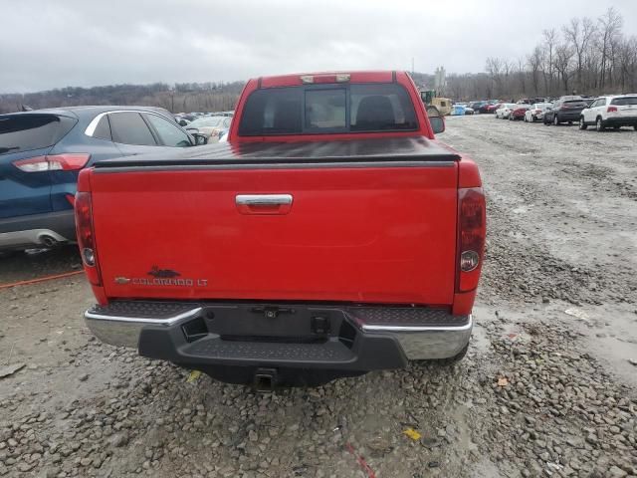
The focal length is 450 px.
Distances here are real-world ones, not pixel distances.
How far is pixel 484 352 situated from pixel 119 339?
8.50 feet

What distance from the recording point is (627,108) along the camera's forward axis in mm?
20781

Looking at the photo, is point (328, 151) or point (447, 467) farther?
point (328, 151)

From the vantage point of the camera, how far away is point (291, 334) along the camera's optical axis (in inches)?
96.7

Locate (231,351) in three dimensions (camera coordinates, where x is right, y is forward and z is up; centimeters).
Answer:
(-46, 238, -59)

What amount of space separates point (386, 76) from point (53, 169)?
3.57m

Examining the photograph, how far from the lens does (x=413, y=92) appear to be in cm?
435

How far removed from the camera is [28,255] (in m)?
6.10

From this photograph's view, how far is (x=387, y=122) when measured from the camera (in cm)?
436

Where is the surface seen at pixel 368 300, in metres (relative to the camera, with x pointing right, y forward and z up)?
(0.26, 2.34, -0.32)

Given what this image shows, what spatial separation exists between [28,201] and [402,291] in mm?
4241

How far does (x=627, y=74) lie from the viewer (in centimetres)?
6981

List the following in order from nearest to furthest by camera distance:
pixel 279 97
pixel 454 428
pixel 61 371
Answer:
pixel 454 428
pixel 61 371
pixel 279 97

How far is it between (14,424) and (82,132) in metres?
3.38

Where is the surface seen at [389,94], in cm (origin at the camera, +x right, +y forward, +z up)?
(70, 442, 142)

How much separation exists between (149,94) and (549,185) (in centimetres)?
8007

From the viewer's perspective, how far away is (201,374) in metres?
3.33

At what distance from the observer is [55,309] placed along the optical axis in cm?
446

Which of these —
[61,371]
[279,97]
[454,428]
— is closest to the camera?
[454,428]

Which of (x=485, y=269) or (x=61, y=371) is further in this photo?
(x=485, y=269)

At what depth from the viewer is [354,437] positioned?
2.65 metres

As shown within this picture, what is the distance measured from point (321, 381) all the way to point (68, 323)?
2.89m
